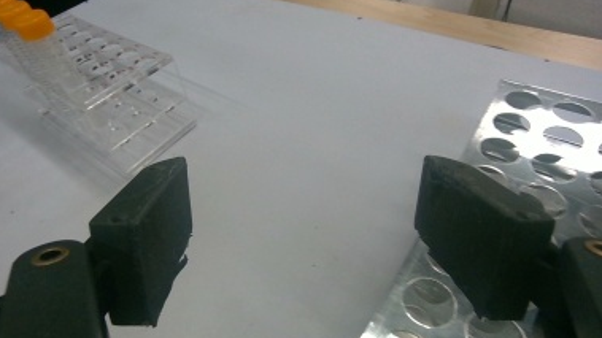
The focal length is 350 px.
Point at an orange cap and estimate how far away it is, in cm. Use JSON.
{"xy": [32, 24], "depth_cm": 21.2}
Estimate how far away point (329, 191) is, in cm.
25.8
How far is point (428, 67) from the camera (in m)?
0.344
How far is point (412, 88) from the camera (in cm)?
32.6
